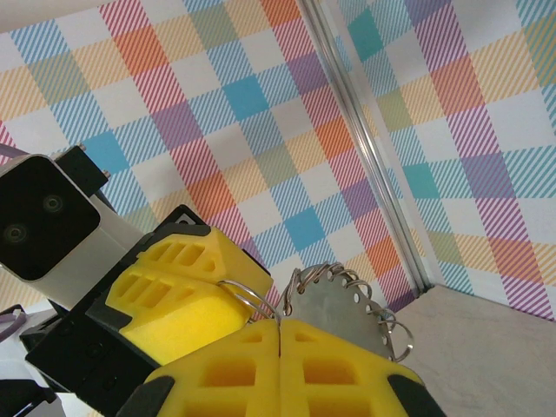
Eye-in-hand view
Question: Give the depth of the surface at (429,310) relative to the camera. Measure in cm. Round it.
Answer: 82cm.

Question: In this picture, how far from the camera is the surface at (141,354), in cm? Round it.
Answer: 13cm.

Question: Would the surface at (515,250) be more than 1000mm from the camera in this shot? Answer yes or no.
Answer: No.

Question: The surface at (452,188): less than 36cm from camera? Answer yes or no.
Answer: No.

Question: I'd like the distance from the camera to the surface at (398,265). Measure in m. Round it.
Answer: 0.95m.

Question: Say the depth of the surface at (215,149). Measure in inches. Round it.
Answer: 31in.

